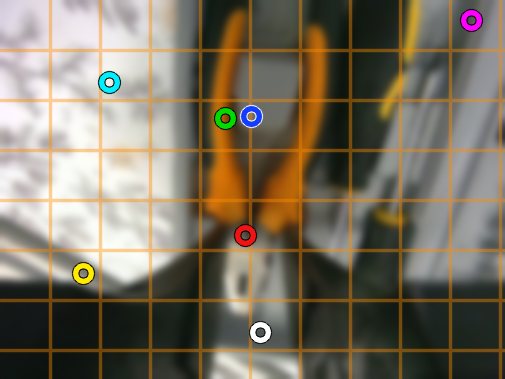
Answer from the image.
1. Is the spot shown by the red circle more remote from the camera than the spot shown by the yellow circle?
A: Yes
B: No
B
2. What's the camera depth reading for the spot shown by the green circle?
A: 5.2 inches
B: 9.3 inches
A
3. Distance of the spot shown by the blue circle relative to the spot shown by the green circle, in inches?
0.4 inches
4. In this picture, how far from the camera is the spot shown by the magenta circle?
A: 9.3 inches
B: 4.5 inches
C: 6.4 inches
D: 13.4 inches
B
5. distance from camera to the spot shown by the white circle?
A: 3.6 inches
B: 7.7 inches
B
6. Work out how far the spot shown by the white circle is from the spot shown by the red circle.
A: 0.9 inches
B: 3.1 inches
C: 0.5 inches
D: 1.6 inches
B
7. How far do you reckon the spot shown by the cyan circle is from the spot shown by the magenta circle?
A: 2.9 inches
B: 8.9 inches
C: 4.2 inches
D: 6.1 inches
D
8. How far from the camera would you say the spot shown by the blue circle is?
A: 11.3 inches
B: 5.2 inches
B
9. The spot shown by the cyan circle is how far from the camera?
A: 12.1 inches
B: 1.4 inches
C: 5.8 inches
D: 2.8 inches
C
